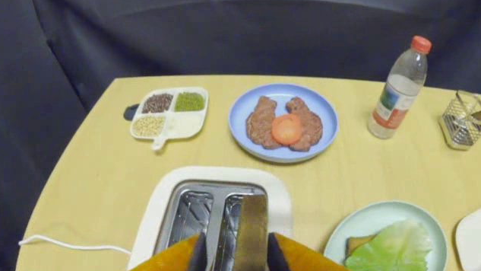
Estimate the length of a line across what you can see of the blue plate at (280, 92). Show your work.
Real span ≈ 21.1 cm
Opposite edges: (229, 123), (337, 123)
Span in pixels = 337 − 229 = 108 px
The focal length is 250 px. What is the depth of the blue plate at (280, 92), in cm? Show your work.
Distance from the camera = focal length × real span / span in pixels = 250 × 21.1 / 108 = 48.8 cm
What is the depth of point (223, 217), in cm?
18.3
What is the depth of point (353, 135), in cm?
45.2
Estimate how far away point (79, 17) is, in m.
0.518
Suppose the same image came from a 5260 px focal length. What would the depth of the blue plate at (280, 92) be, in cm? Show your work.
Distance from the camera = focal length × real span / span in pixels = 5260 × 21.1 / 108 = 1027.6 cm
